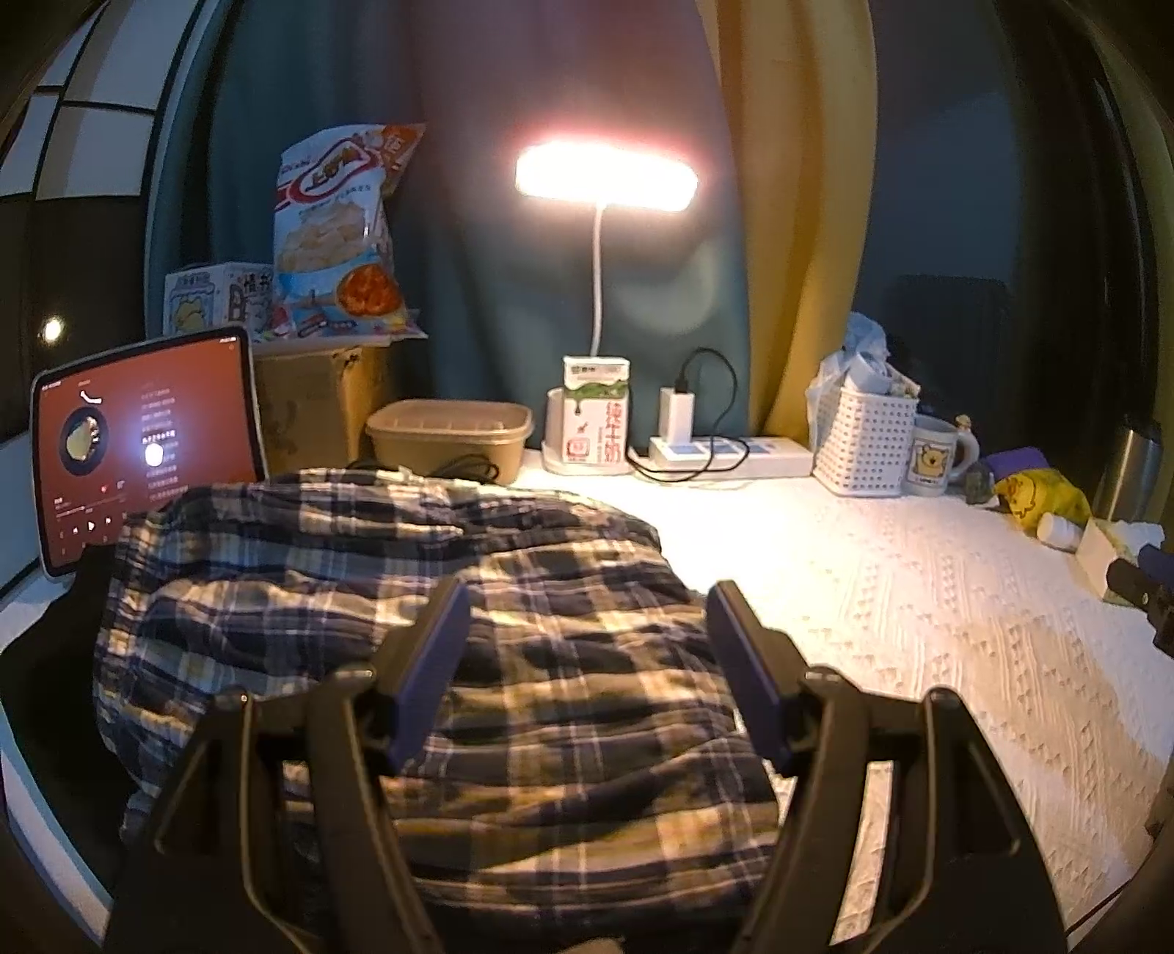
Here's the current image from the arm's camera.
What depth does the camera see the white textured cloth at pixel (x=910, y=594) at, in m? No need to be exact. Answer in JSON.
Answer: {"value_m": 0.27}
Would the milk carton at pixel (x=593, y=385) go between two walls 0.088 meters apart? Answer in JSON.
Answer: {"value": true}
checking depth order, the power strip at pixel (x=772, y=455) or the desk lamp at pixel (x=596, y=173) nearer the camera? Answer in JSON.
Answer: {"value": "desk lamp"}
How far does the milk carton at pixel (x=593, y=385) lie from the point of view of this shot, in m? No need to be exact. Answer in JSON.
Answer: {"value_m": 0.44}
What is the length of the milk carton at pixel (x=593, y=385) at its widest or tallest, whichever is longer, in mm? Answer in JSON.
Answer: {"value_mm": 108}
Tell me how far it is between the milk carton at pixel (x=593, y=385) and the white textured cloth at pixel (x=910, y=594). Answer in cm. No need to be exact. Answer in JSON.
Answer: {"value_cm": 34}
